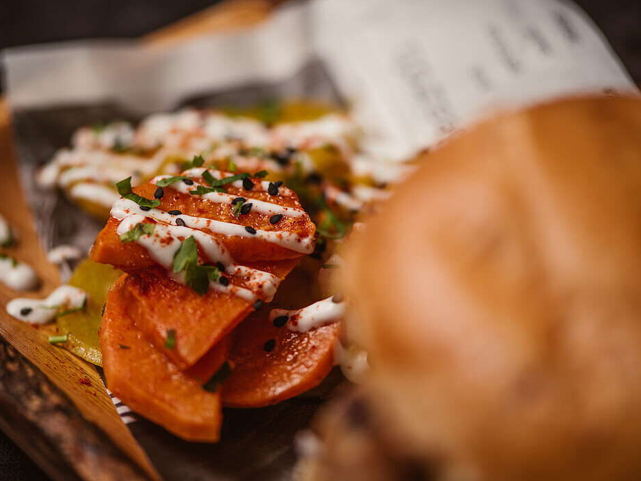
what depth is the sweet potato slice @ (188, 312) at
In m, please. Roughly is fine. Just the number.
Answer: 0.18
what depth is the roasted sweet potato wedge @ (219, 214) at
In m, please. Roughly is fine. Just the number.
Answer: 0.20
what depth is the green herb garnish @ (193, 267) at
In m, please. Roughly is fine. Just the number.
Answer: 0.18
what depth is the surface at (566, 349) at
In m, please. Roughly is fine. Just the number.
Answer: 0.14
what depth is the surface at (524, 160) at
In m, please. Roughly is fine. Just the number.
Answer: 0.15
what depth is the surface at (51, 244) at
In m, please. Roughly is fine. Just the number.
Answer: 0.26
